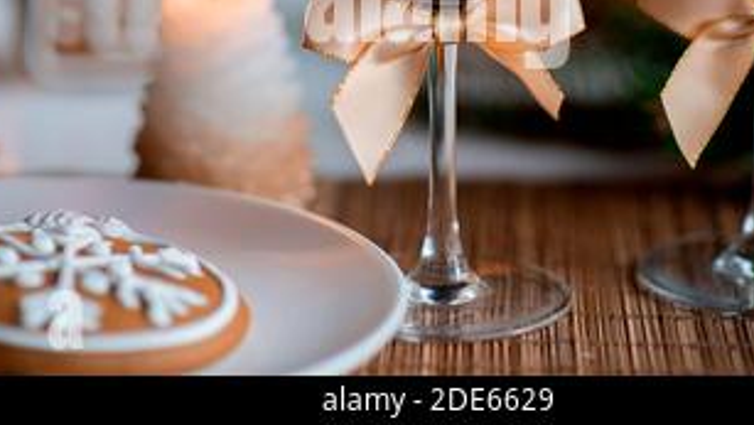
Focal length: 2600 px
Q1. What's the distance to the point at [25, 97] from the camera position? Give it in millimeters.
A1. 1014 mm

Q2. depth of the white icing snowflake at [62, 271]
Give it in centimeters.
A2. 70.4 cm

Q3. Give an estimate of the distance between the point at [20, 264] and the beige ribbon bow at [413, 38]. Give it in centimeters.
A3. 15.4 cm

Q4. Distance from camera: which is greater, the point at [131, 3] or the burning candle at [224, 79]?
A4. The point at [131, 3]

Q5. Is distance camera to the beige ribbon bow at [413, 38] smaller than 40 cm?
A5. No

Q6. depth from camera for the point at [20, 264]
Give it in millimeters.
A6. 705 mm

